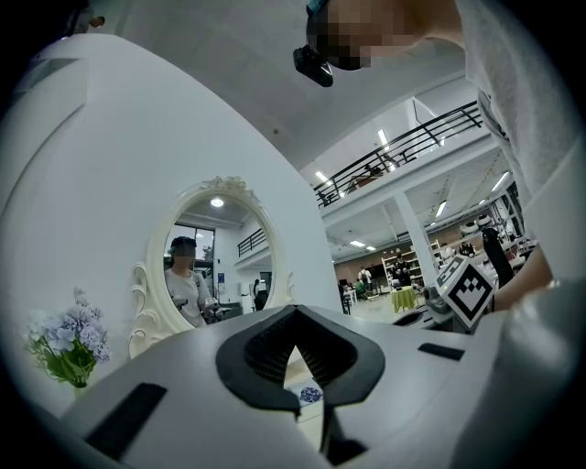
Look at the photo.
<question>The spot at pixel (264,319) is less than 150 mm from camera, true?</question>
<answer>Yes.</answer>
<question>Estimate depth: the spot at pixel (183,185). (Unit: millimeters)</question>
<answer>Somewhere near 391 mm.</answer>
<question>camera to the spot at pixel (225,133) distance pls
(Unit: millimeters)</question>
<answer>585 mm from the camera.</answer>
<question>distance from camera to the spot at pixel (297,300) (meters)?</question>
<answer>The spot at pixel (297,300) sits about 0.617 m away.</answer>
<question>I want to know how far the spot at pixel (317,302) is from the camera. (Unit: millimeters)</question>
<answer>The spot at pixel (317,302) sits about 736 mm away.</answer>
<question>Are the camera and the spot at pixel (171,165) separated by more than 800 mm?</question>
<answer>No.</answer>
